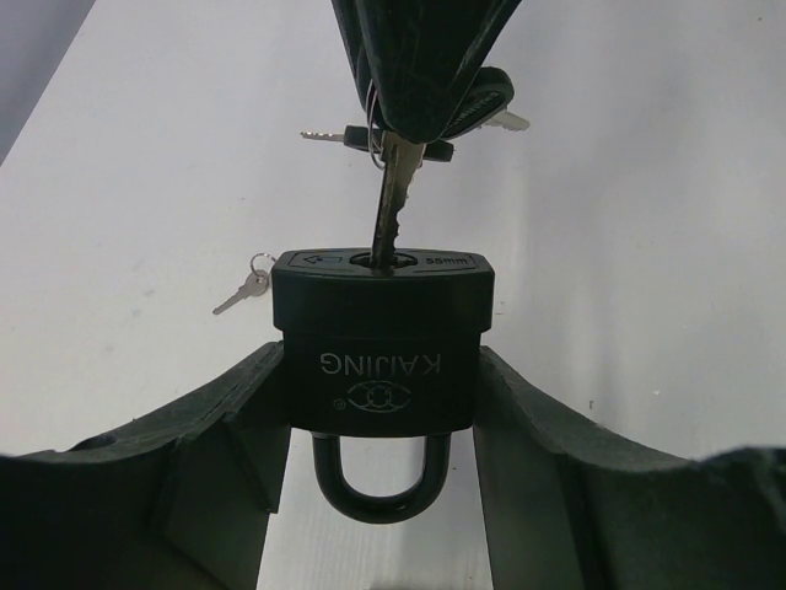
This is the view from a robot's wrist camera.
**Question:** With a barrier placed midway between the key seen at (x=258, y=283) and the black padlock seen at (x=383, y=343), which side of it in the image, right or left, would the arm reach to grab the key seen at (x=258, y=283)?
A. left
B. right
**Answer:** A. left

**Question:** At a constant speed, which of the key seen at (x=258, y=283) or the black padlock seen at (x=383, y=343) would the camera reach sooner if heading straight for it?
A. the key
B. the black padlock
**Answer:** B. the black padlock

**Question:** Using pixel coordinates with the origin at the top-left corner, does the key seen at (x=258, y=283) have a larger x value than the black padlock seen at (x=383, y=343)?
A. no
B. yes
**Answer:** A. no

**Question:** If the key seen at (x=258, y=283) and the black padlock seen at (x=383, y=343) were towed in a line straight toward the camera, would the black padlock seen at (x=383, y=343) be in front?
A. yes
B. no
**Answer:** A. yes

